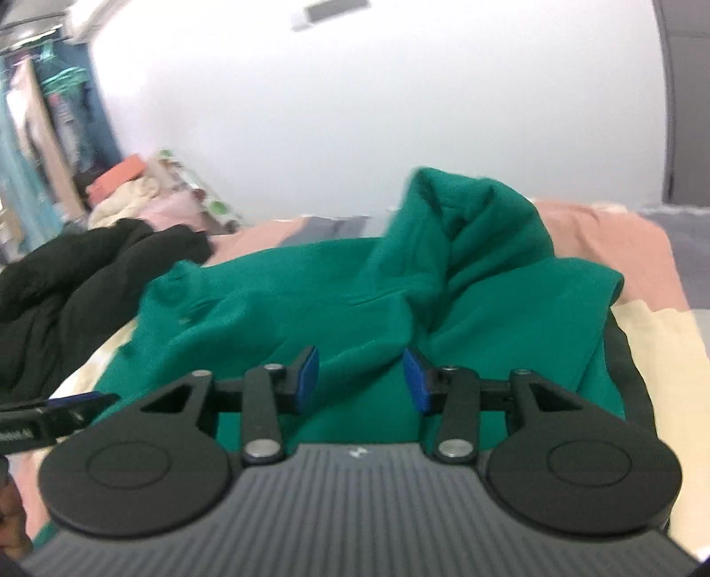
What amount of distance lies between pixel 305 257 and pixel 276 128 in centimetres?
129.6

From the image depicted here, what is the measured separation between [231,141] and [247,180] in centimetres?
22.6

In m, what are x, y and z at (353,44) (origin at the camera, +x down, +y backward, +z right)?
(-0.974, -1.103, -0.035)

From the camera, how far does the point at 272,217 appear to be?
1708 mm

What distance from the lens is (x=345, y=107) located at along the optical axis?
128.2 centimetres

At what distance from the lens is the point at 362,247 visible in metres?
0.341

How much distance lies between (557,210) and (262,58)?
1.416 m

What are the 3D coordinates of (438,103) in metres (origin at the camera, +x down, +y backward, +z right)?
(-0.734, -1.198, 0.318)

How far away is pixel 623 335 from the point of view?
7.81 inches

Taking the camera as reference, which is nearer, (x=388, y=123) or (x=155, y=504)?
(x=155, y=504)

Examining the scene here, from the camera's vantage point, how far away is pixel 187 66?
122.7cm

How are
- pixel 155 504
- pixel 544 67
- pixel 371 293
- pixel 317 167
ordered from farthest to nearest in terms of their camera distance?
pixel 317 167 > pixel 544 67 > pixel 371 293 > pixel 155 504

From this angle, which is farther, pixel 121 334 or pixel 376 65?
pixel 376 65

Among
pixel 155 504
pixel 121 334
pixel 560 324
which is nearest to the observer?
pixel 155 504

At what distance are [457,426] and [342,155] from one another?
1.492 meters

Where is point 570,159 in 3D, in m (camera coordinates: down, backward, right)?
(-0.541, -1.180, 0.925)

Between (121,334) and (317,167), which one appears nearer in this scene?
(121,334)

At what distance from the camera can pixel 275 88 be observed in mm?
1266

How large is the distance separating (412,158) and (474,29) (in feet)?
2.127

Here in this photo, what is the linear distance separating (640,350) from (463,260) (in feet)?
0.560

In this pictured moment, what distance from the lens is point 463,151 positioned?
1299mm

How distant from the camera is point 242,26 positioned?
1.086 meters

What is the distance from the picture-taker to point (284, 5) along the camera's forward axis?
1014 millimetres
